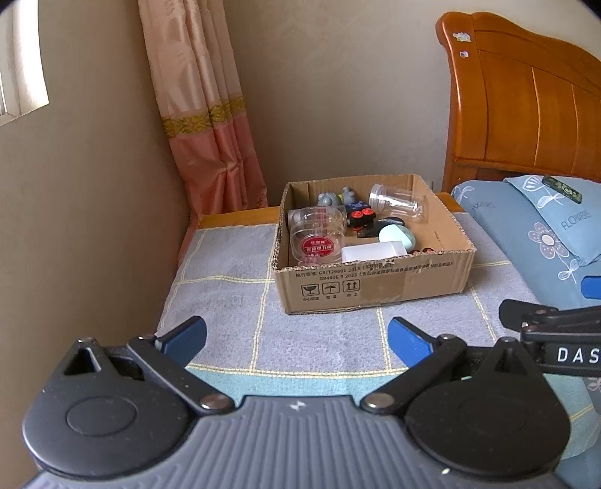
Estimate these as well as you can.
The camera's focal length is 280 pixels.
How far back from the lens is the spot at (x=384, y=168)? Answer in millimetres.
1033

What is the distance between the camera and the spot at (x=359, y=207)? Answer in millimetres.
464

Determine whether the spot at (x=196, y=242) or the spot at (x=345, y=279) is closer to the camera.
spot at (x=345, y=279)

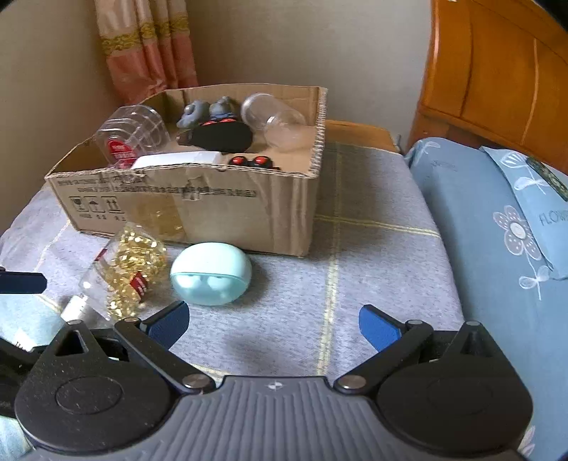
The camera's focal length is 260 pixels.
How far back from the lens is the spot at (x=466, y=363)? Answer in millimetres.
53

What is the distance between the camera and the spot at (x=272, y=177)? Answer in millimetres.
153

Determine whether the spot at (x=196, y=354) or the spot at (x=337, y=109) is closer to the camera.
spot at (x=196, y=354)

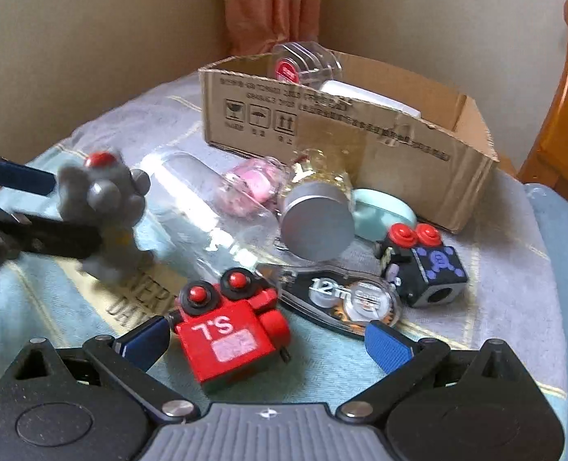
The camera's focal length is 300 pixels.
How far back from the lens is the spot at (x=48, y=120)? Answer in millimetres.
422

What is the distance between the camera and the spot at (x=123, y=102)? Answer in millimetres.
566

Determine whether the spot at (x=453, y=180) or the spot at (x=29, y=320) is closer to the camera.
spot at (x=29, y=320)

